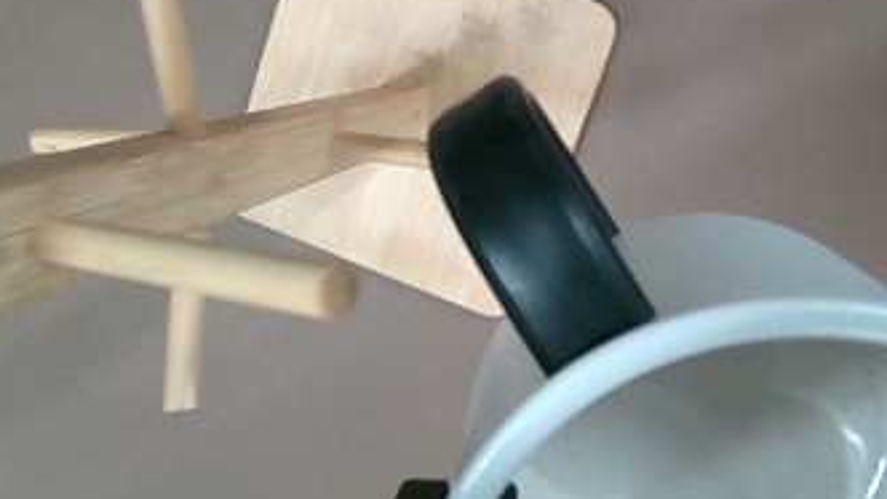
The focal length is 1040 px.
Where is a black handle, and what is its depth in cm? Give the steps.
Pixel: (538, 228)
Opposite edges: (463, 103), (603, 339)
Apparent size = sqrt((603 - 463)^2 + (339 - 103)^2) = 274 px
Real size: about 3.5 cm
Depth = focal length * real size / apparent size = 1040 * 3.5 / 274 = 13.3 cm
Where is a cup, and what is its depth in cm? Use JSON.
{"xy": [746, 441], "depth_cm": 19.5}
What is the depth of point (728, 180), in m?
0.486
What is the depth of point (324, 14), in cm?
50.2
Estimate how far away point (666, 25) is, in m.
0.481
